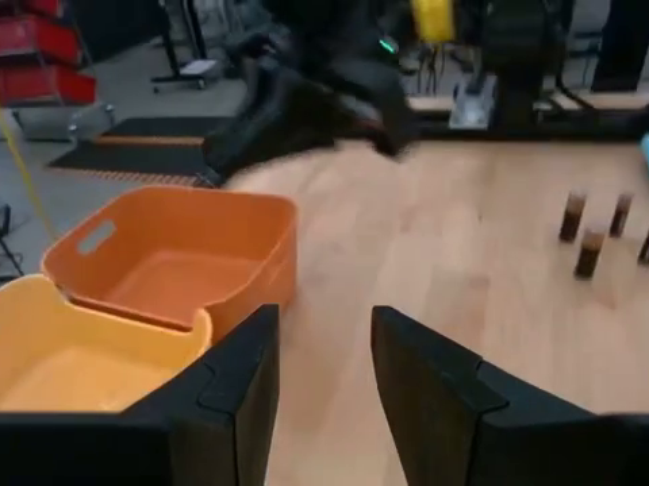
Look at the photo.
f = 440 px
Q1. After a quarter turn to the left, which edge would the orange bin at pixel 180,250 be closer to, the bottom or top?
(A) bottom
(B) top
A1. A

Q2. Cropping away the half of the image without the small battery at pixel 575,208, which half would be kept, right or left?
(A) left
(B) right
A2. B

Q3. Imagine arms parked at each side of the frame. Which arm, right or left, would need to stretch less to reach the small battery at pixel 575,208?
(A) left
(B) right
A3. B

